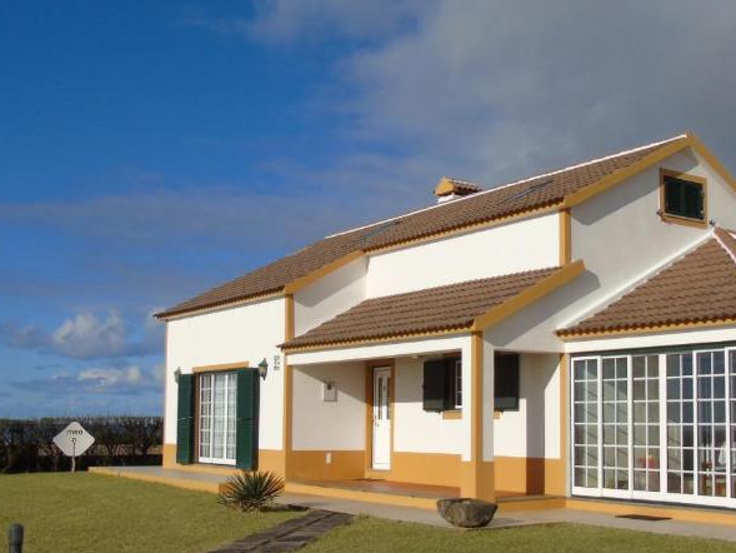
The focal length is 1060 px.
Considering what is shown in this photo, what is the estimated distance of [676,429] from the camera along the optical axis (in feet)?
48.0

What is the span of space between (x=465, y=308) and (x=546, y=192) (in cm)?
308

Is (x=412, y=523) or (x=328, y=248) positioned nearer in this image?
(x=412, y=523)

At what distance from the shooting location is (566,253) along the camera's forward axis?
16.7 meters

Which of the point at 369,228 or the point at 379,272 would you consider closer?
the point at 379,272

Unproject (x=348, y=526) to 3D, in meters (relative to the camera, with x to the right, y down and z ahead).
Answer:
(-0.27, 3.38, 14.34)

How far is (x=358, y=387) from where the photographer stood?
21.1 metres

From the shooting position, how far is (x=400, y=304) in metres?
19.6

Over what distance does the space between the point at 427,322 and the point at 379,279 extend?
181 inches

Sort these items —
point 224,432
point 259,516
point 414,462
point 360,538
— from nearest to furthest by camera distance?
point 360,538
point 259,516
point 414,462
point 224,432

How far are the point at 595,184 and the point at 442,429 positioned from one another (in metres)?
5.17

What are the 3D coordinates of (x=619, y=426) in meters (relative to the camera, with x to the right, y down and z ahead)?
(3.77, 2.24, 15.61)

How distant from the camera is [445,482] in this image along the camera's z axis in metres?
18.8

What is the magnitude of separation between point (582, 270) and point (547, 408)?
2.29 m

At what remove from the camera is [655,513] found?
1474 cm

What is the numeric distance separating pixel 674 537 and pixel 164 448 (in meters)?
15.7

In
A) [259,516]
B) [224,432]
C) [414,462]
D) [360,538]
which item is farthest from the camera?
[224,432]

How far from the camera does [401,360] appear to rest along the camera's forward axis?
2019cm

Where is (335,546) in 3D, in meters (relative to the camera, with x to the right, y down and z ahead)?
(-0.38, 3.19, 12.53)

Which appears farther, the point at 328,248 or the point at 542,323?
the point at 328,248

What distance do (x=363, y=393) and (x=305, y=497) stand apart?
10.2 ft

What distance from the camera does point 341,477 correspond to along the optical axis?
20.7 metres

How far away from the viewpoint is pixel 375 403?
2102cm
